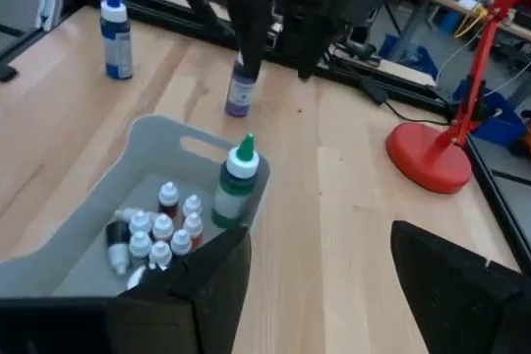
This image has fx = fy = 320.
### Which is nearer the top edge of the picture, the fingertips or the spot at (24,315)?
the fingertips

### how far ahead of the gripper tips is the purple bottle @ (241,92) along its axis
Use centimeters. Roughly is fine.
35 cm

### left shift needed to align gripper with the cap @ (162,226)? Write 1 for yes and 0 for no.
1

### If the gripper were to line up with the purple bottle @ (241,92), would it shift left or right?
left

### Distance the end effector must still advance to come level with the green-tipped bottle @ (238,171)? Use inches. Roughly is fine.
6 in

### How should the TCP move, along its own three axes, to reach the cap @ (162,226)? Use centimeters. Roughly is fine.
12 cm to the left, then 8 cm down, then 14 cm forward

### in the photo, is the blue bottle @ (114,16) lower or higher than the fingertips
higher

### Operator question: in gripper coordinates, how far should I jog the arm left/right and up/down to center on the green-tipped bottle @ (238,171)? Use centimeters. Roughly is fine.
6 cm to the left, then 3 cm down

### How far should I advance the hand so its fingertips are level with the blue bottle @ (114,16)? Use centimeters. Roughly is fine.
33 cm

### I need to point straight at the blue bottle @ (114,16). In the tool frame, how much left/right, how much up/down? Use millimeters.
225 mm to the left, then 108 mm up

